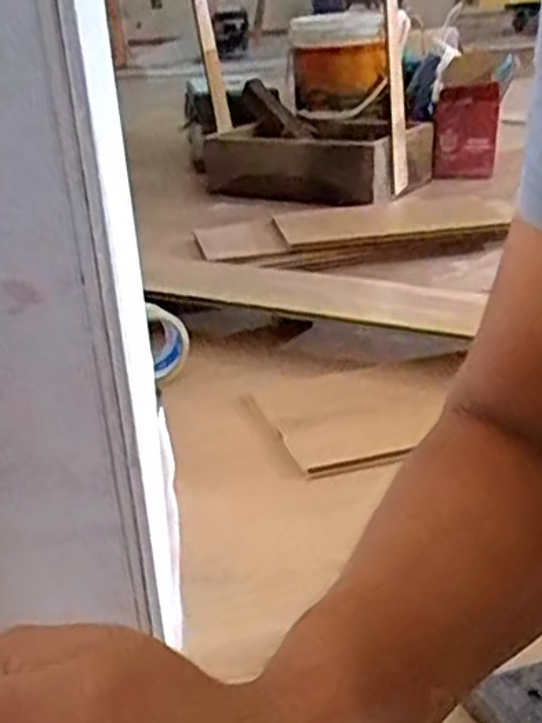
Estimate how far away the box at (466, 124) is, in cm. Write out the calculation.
Endpoints: (469, 85), (469, 179)
Real size ≈ 19.6 cm
Apparent size = 179 - 85 = 94 px
Focal length ≈ 820 px
Distance from the camera = focal length * real size / apparent size = 820 * 19.6 / 94 = 171.0 cm
